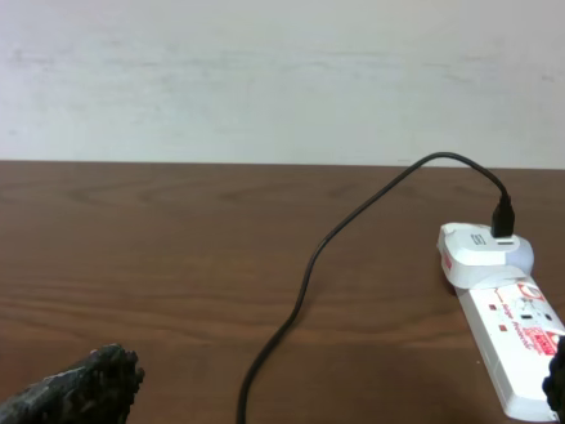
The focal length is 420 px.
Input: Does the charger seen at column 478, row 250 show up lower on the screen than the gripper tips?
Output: No
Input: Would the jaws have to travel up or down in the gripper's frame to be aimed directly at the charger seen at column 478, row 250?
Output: Down
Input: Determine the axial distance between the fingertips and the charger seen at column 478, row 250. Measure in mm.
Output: 223 mm
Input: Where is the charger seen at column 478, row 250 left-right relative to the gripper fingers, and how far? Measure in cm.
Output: Right 11.4 cm
